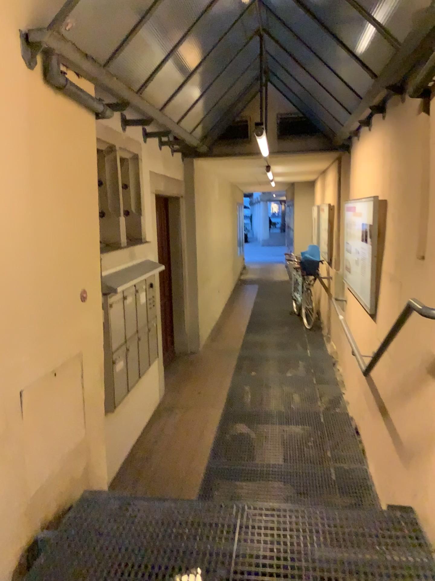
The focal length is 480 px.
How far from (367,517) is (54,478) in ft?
4.90

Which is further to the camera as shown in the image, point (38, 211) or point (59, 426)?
point (59, 426)

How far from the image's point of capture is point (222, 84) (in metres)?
4.44

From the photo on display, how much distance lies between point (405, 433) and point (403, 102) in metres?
1.92

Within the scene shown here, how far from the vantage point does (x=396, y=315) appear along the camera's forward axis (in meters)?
2.84

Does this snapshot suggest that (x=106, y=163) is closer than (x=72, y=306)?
No

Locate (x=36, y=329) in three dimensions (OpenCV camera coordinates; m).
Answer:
(-0.80, 0.20, 2.14)

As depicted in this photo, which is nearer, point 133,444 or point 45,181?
point 45,181

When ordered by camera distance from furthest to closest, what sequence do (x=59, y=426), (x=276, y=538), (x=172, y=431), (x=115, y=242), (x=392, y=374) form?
(x=172, y=431) → (x=115, y=242) → (x=392, y=374) → (x=59, y=426) → (x=276, y=538)

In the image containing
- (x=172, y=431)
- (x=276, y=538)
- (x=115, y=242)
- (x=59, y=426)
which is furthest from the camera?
(x=172, y=431)

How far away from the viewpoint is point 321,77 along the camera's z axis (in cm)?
384

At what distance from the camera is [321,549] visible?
2037 millimetres

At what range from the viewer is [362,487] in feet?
10.8

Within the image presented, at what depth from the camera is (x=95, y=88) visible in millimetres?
2660

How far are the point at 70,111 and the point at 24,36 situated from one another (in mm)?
480

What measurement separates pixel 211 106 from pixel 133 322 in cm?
235

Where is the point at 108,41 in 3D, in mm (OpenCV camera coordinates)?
(-535, -1206, 2385)

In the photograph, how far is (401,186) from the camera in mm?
2922

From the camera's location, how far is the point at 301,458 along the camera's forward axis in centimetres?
375

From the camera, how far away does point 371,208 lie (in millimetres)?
3674

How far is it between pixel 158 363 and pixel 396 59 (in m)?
3.45

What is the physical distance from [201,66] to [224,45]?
227 millimetres

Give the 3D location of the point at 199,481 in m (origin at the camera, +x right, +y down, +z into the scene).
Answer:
(-0.12, 1.41, 3.44)
